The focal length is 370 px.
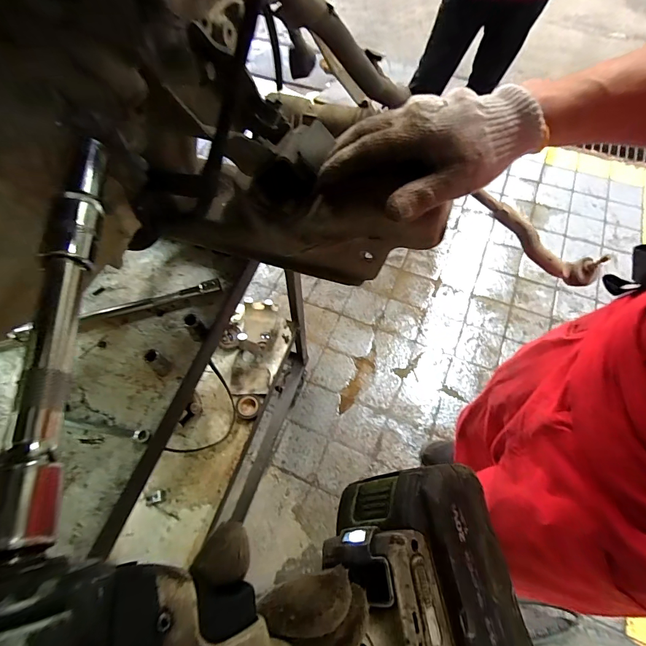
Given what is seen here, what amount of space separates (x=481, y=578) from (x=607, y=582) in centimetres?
26.9

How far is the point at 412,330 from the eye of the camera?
4.882 ft

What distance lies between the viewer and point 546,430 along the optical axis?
0.43 m

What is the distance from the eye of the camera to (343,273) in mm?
511

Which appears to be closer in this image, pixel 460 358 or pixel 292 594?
pixel 292 594

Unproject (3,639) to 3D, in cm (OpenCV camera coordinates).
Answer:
(-7.1, 7.1, 8.3)

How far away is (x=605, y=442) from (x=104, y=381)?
0.55 meters

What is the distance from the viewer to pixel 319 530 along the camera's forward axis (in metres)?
1.16

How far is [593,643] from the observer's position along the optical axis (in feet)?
2.94

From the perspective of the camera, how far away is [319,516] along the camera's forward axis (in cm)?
117.9

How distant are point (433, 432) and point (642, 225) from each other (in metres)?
1.47

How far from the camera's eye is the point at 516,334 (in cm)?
147.6

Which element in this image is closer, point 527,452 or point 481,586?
point 481,586

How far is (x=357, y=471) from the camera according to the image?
124.3 cm

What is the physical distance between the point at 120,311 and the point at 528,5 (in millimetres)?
1677

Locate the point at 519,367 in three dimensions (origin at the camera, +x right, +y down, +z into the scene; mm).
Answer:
(311, 70, 586)

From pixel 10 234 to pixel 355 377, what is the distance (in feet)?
4.08

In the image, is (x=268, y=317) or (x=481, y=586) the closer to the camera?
(x=481, y=586)

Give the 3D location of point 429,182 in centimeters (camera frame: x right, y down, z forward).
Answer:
(8.7, -11.5, 30.4)

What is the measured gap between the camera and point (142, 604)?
11.5cm

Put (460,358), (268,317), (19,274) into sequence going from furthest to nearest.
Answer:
1. (460,358)
2. (268,317)
3. (19,274)

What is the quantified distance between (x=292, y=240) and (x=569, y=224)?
1.82m

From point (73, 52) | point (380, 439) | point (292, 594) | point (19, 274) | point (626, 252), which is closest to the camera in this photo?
point (292, 594)
